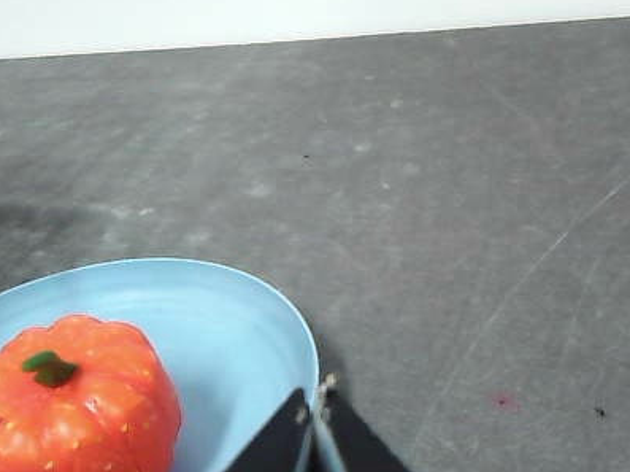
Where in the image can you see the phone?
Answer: Not in the image
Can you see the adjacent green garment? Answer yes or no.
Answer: No
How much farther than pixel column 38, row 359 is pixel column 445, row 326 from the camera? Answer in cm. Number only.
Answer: 9.1
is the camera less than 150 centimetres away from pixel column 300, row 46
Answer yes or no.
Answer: Yes
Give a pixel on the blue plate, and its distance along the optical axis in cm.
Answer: column 224, row 326, 34.2 centimetres
